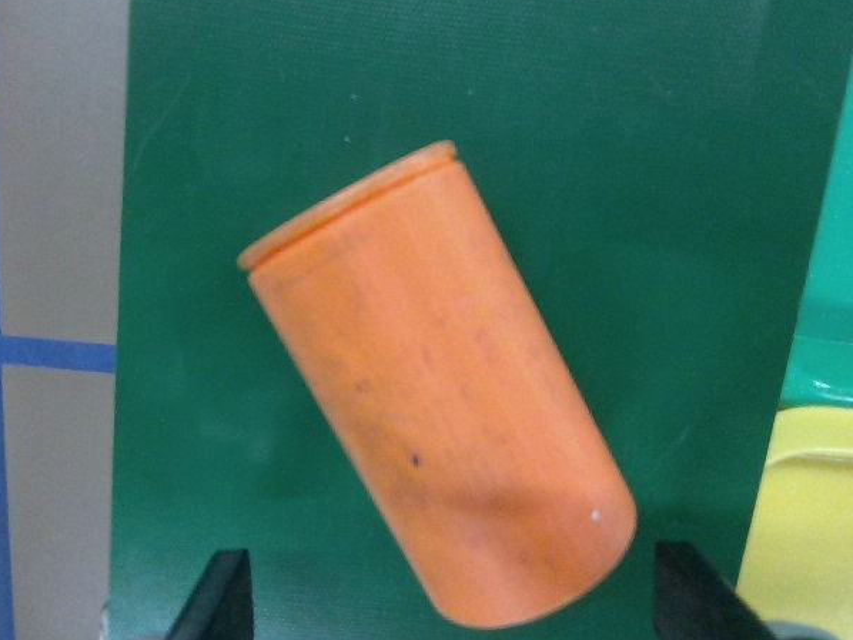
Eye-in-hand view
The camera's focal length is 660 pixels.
| pre-approach TCP alignment for the orange cylinder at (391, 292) | 0.01 metres to the left and 0.07 metres up |
| the orange cylinder observed depth | 0.12 metres |
